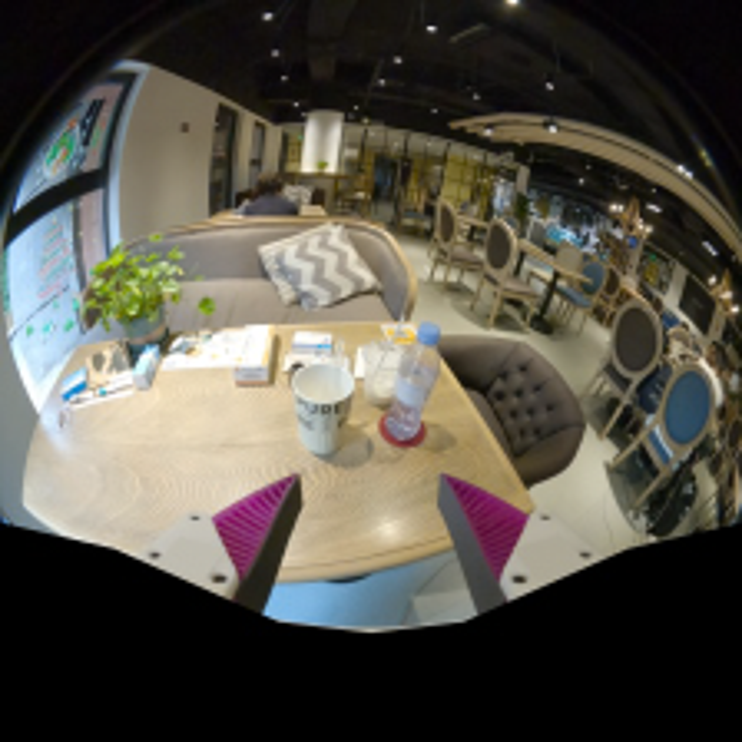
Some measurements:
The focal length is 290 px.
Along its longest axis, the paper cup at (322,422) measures 5 inches.
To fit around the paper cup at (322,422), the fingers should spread 3 inches.
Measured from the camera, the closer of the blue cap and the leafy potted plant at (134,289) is the blue cap.
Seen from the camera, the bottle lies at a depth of 16 inches.
